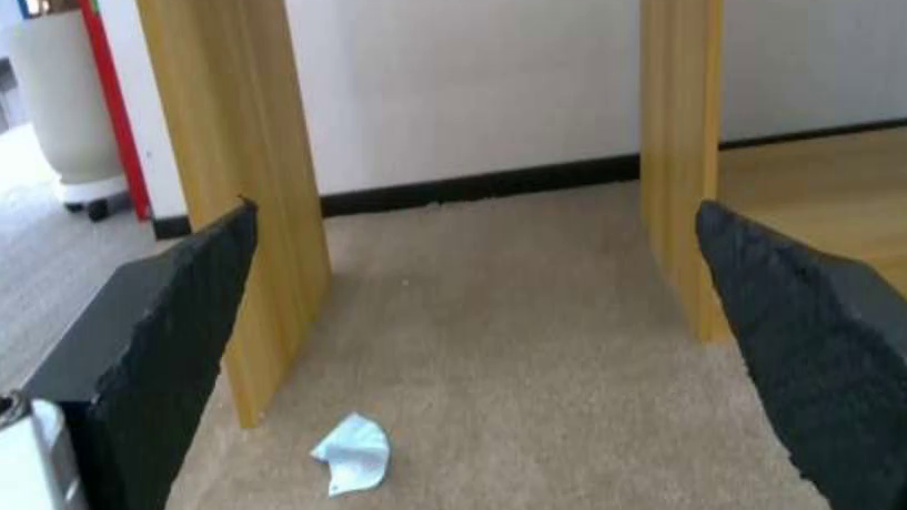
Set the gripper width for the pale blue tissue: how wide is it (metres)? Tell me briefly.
Around 0.084 m, I'd say.

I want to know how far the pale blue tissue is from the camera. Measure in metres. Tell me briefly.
Its depth is about 0.712 m.

